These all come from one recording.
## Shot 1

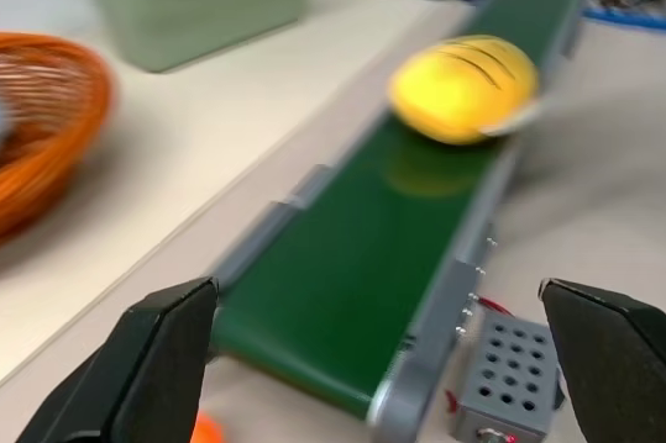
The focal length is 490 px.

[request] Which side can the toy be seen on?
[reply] Right.
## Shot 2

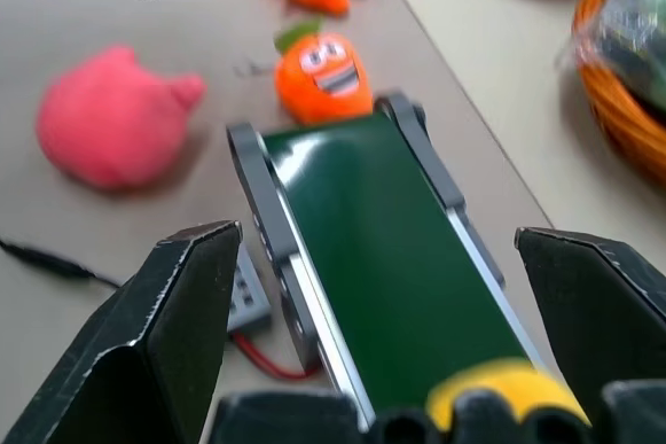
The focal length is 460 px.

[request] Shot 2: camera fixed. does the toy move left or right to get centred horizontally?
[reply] Right.
